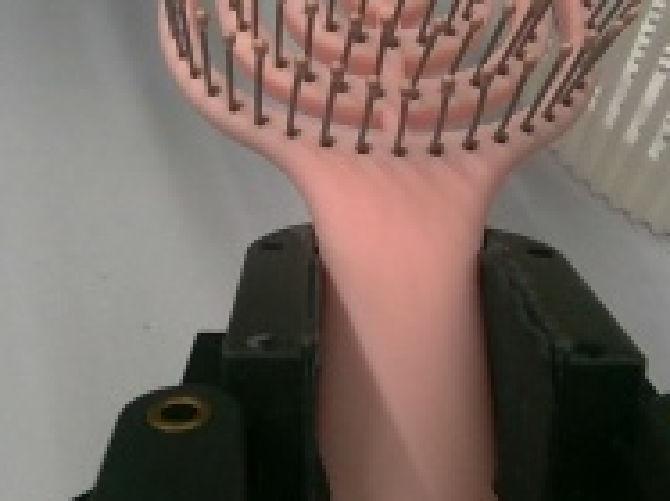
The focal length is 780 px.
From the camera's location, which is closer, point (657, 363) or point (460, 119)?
point (460, 119)

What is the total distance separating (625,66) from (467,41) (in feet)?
0.438

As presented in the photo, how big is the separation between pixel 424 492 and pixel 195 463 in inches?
1.23

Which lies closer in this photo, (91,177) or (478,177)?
(478,177)

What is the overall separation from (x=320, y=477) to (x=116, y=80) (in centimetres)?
22.8

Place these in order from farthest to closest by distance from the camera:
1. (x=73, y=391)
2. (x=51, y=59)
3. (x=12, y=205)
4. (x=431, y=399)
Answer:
1. (x=51, y=59)
2. (x=12, y=205)
3. (x=73, y=391)
4. (x=431, y=399)

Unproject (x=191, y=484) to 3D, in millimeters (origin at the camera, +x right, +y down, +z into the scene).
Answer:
(-11, 18, 61)

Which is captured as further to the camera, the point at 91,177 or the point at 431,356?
the point at 91,177

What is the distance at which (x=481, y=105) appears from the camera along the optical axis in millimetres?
96

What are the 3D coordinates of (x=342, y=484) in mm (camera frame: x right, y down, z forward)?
(1, 26, 86)

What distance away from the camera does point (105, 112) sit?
269mm

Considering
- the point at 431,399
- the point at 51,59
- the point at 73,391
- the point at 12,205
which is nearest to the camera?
the point at 431,399

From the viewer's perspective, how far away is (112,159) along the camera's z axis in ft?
0.844

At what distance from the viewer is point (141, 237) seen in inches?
9.45

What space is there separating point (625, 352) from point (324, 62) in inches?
1.88

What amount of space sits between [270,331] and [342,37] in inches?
1.50

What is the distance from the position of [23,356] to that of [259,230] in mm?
78

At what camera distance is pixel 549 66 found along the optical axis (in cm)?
9.9

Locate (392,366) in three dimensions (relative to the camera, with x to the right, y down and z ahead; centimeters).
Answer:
(0.7, 1.3, 9.0)

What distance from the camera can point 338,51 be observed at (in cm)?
9.4

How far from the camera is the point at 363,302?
0.303ft

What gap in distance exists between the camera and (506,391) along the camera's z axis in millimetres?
85

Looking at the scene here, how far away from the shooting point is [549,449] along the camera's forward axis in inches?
2.89
